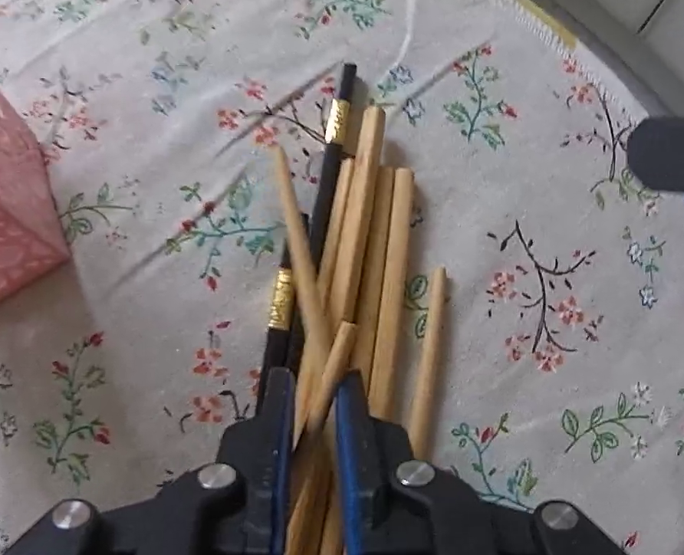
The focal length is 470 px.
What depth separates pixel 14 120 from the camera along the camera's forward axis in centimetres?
14.3

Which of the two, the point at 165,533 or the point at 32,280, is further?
the point at 32,280

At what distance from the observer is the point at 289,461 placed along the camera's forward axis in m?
0.09

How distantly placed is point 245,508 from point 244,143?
0.13 metres

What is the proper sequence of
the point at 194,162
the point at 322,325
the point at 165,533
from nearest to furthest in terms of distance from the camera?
1. the point at 165,533
2. the point at 322,325
3. the point at 194,162

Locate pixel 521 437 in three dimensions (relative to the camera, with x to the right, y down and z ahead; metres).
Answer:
(0.061, 0.054, 0.144)

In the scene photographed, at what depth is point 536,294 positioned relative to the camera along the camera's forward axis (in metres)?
0.16

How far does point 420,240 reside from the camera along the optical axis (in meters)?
0.16

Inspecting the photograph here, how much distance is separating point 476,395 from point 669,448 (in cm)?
9.0

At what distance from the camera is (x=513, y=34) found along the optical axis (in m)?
0.19

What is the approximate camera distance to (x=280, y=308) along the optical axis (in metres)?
0.14

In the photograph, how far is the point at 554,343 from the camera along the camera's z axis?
0.15 m

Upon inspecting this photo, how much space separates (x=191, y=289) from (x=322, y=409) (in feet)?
0.21

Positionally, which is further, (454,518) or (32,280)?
(32,280)

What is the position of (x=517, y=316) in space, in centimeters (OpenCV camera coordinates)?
(6.1, 1.3, 15.5)

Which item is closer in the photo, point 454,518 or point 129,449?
point 454,518

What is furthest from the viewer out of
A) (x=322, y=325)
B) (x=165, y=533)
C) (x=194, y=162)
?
(x=194, y=162)

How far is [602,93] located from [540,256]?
94 mm

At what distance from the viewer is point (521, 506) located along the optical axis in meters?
0.14

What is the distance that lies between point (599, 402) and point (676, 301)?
58mm

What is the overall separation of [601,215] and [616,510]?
0.373ft

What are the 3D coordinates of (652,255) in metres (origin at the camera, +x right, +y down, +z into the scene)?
(0.128, -0.008, 0.163)

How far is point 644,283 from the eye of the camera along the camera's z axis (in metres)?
0.16
